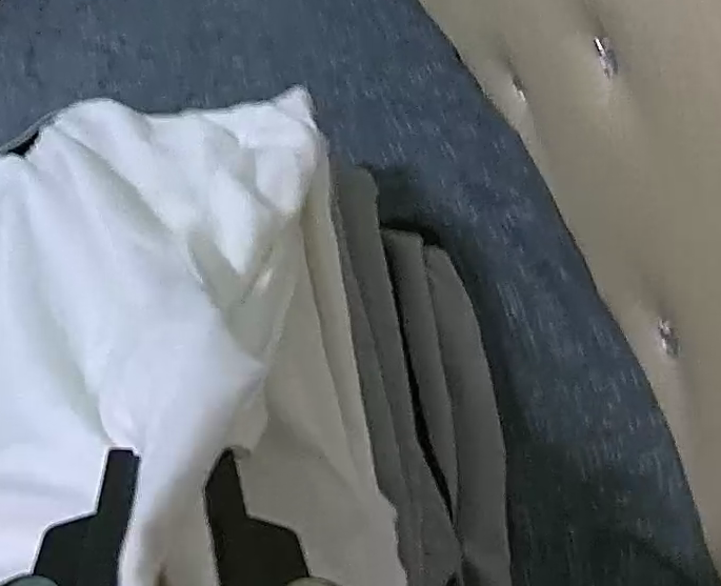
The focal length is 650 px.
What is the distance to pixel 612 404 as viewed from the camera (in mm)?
312

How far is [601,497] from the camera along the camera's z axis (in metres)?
0.290

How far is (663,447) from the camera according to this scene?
0.971 feet

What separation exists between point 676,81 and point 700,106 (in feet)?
0.052

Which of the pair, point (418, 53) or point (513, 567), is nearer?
point (513, 567)

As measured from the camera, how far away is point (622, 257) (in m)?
0.326

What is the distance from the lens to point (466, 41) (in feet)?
1.462

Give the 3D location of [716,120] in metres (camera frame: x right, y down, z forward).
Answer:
(0.135, -0.061, 0.208)

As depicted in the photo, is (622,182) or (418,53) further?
(418,53)

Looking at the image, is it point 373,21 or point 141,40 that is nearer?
point 373,21

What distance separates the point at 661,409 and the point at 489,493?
4.32 inches

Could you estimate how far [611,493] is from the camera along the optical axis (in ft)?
0.950

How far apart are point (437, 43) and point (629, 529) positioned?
1.175 feet

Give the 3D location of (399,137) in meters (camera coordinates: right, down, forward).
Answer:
(0.030, -0.105, 0.438)

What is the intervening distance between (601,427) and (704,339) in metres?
0.071

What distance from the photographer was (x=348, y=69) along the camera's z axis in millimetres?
490

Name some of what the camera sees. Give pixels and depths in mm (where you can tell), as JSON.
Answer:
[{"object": "white garment", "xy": [65, 343]}, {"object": "tufted headboard", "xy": [644, 6], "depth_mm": 223}]

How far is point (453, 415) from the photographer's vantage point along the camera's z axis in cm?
28.8
